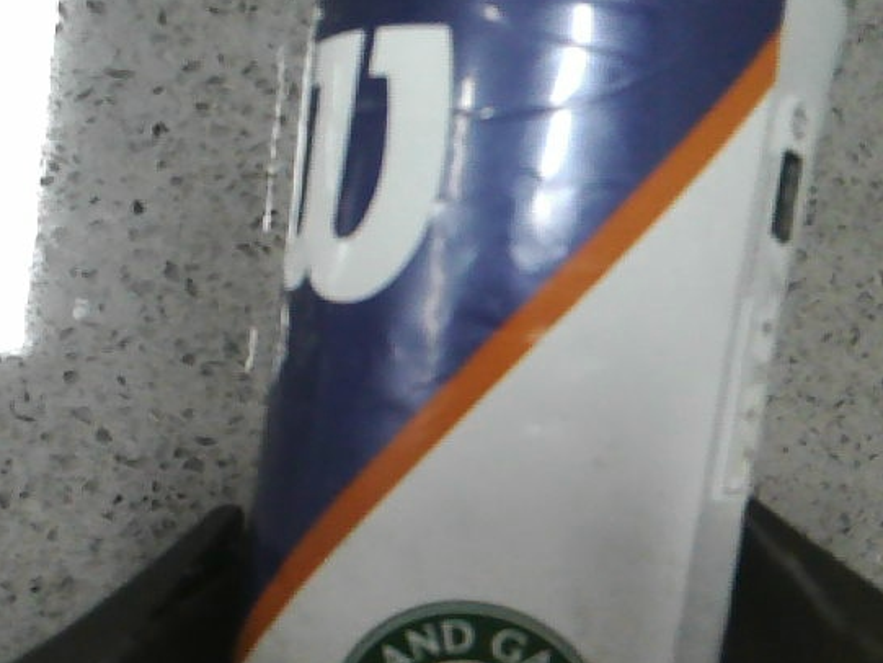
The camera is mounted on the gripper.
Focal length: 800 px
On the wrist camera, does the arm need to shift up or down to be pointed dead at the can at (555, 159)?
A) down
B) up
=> B
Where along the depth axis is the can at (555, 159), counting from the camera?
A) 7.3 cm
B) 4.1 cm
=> A
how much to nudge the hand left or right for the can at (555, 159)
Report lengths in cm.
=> 0.6 cm right
